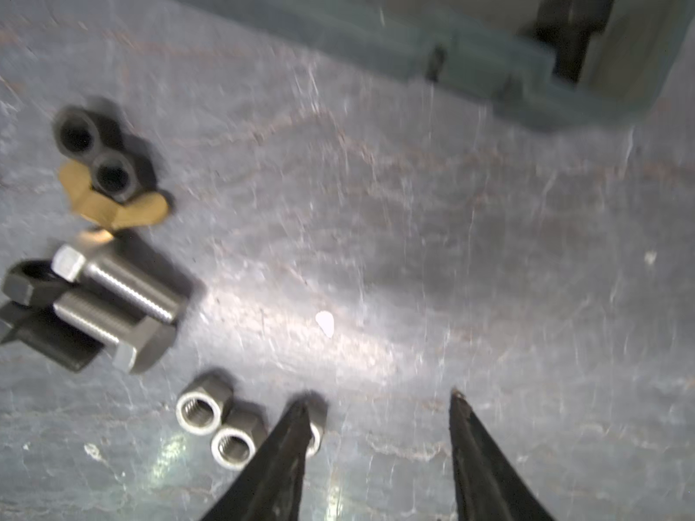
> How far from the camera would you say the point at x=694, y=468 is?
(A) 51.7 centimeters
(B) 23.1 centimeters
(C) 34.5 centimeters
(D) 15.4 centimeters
(D)
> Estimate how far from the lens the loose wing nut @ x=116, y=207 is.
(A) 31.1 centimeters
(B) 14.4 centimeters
(B)
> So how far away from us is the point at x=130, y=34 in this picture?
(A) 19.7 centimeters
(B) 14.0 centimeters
(B)
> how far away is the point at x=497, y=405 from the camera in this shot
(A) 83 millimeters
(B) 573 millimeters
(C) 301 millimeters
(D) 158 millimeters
(D)
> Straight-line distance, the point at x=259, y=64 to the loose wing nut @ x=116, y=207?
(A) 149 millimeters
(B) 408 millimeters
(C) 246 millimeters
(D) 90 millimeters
(D)
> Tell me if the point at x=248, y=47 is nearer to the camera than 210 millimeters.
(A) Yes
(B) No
(A)
